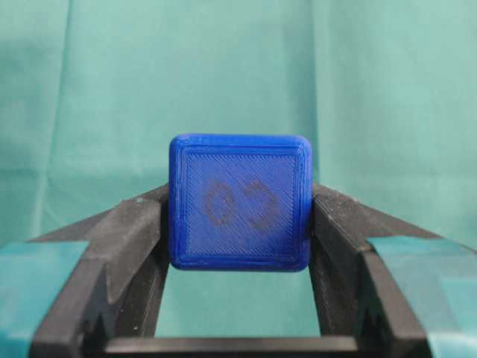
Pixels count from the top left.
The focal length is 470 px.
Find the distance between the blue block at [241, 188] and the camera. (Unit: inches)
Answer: around 5.5 in
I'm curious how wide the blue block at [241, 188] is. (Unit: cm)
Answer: around 4.2 cm
